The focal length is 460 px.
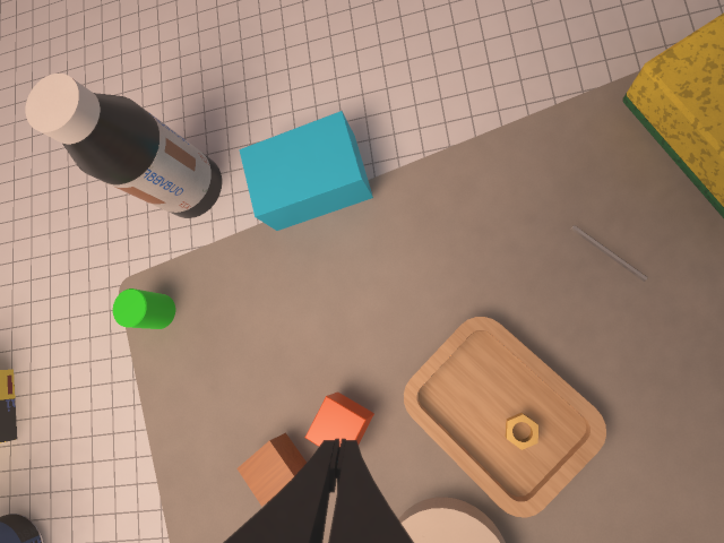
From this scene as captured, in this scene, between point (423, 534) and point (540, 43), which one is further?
point (540, 43)

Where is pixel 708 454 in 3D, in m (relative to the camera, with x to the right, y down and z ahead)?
(0.179, 0.094, 0.238)

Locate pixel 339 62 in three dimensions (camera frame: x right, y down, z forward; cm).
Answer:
(-1.5, -14.6, 32.2)

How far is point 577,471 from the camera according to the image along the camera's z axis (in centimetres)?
23.9

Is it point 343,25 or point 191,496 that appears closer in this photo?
point 191,496

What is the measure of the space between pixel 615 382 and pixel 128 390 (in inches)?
12.05

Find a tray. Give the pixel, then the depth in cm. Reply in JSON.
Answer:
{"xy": [493, 393], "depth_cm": 26.2}

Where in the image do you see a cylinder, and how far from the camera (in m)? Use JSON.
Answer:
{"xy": [144, 309], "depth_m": 0.287}

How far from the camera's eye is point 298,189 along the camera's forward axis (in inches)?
10.78

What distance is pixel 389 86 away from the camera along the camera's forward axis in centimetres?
31.1

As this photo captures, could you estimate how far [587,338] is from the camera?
259mm

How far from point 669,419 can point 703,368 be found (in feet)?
0.107

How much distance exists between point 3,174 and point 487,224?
1.238 ft

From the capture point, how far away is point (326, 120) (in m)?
0.277

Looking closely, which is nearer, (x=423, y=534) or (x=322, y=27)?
(x=423, y=534)

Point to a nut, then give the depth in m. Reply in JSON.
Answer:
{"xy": [532, 436], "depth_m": 0.247}

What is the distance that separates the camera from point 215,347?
1.006ft

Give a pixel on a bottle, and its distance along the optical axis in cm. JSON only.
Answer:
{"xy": [125, 146], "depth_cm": 24.1}

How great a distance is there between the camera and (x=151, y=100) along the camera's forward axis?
35.2 cm

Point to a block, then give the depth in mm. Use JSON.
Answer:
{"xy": [339, 420], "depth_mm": 256}

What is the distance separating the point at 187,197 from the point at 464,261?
0.181 m

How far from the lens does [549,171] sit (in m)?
0.279
